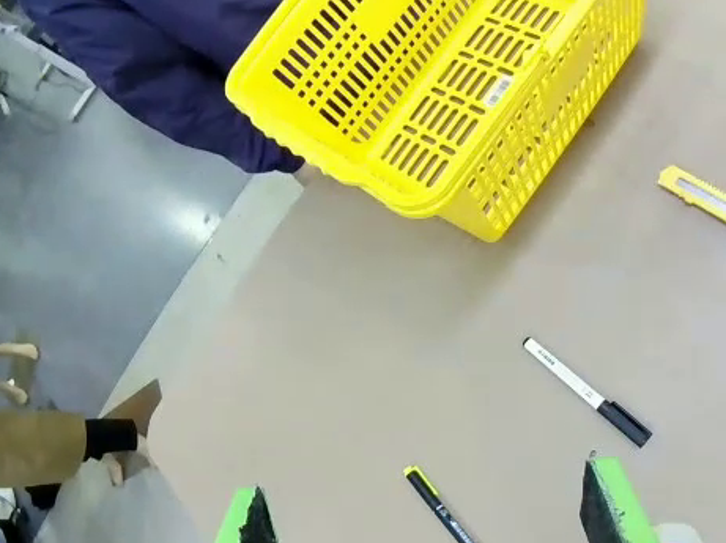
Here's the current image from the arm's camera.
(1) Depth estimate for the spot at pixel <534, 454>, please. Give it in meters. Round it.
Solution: About 0.45 meters.
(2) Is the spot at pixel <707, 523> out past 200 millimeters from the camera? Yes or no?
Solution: Yes.
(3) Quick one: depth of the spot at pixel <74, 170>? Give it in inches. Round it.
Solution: About 108 inches.
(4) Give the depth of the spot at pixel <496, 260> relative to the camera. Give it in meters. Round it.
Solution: About 0.52 meters.
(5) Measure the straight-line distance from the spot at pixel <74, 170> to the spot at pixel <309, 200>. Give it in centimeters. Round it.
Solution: About 259 centimeters.
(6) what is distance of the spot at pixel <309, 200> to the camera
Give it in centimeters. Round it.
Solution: About 65 centimeters.
